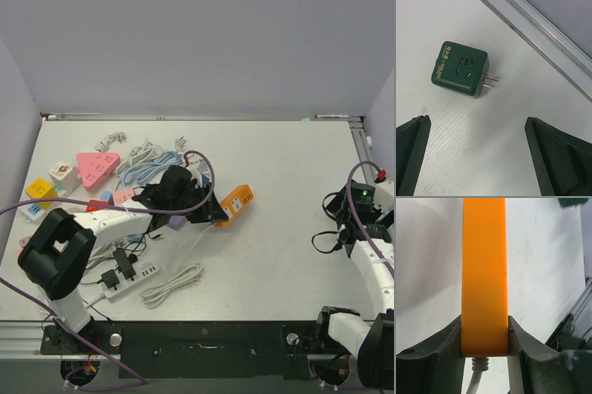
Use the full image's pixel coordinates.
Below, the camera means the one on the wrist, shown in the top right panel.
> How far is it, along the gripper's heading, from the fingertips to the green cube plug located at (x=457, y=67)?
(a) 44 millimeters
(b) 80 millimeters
b
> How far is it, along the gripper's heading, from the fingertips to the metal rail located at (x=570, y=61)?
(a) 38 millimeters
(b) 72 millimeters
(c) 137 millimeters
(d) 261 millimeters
c
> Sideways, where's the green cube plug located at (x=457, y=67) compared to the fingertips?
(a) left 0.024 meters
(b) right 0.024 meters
a
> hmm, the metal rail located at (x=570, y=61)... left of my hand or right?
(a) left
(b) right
b
